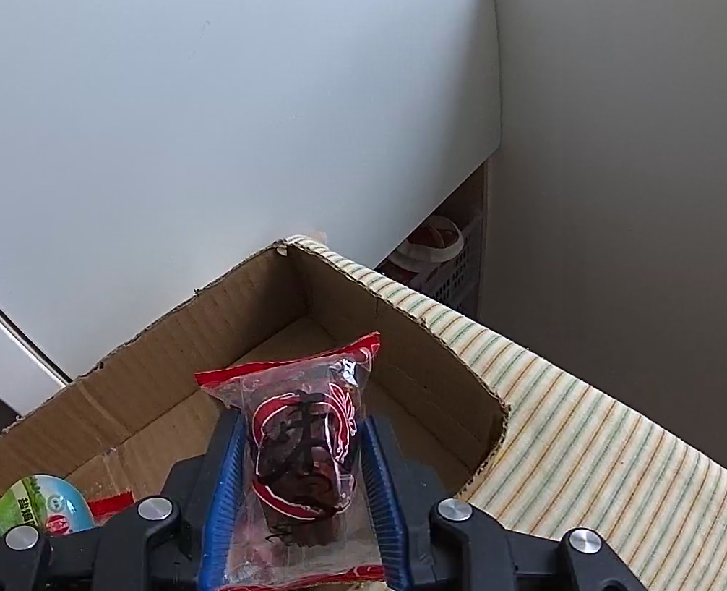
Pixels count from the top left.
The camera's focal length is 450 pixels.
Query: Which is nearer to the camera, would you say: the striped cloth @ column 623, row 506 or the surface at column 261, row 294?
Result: striped cloth @ column 623, row 506
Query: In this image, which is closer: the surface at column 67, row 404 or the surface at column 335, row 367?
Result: surface at column 335, row 367
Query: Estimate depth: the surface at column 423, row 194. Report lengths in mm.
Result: 517
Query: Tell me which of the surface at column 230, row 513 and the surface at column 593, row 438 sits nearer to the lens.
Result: surface at column 230, row 513
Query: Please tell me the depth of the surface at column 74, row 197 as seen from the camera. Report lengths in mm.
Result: 215
